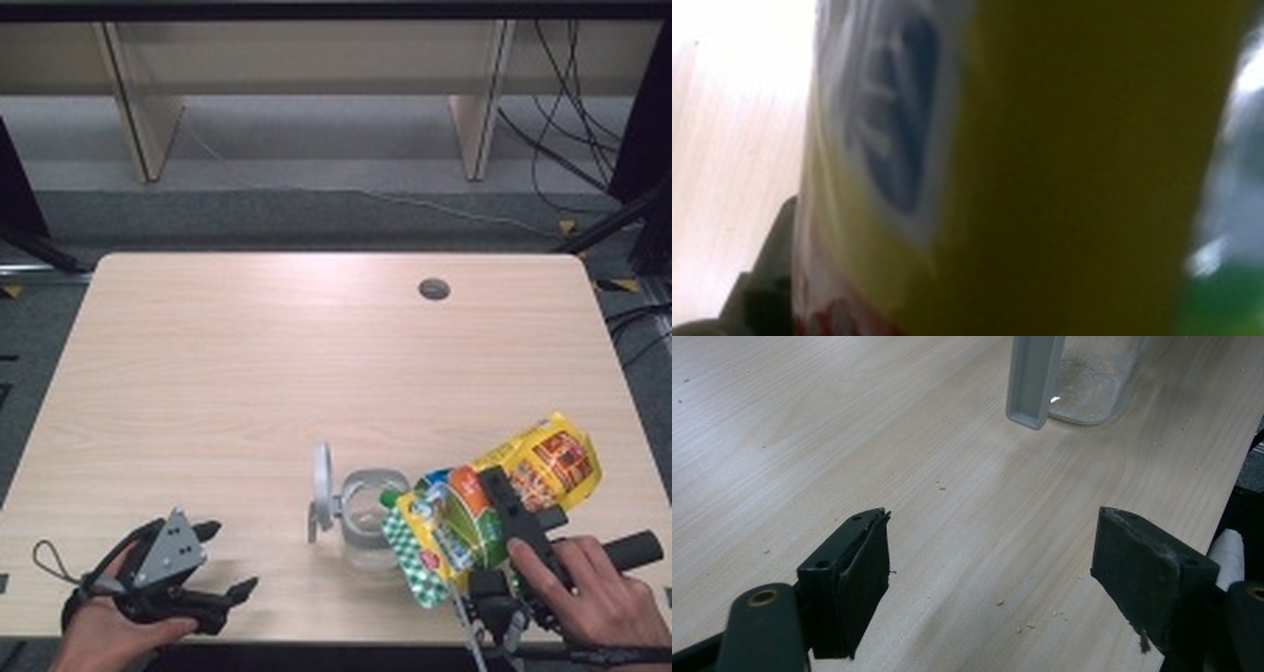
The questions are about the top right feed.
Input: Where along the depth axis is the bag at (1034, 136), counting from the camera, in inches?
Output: 1.9 inches
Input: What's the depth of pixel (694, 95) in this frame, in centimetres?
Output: 29.0 centimetres
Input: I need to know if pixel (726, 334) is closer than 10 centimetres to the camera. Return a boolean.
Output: True
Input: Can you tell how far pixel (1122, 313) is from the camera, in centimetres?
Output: 5.1 centimetres
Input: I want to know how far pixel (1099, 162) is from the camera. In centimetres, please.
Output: 4.9 centimetres
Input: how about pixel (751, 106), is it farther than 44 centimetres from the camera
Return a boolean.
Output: False
